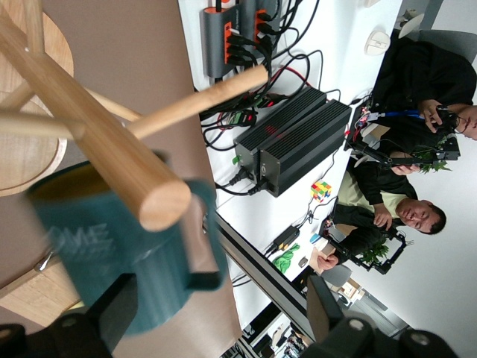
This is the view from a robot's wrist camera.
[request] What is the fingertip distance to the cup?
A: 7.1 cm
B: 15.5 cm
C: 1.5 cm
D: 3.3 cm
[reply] A: 7.1 cm
